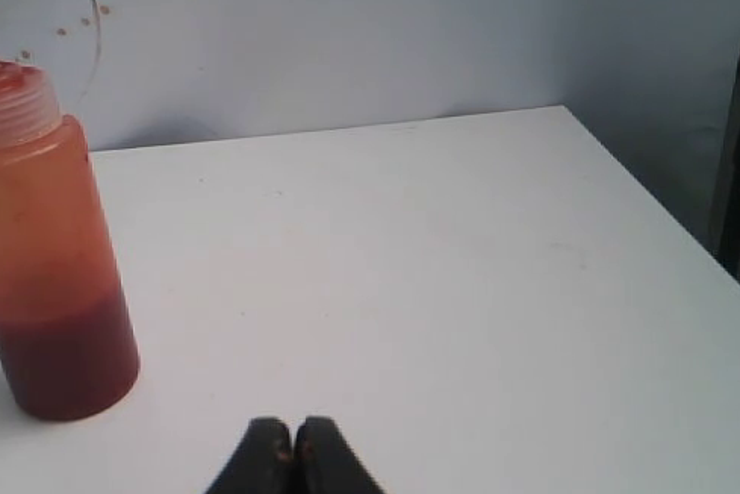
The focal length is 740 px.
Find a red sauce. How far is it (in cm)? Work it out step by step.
Position in the image: (71, 365)
Edges: (6, 375), (135, 345)
Apparent size = sqrt((135 - 6)**2 + (375 - 345)**2) = 132 px
Physical size ~ 6.8 cm
Distance from the camera = focal length * physical size / apparent size = 740 * 6.8 / 132 = 38.1 cm
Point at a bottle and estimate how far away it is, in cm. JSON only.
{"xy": [6, 161], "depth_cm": 31.8}
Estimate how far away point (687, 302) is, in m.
0.439
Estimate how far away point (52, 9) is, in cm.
64.4
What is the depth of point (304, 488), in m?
0.094
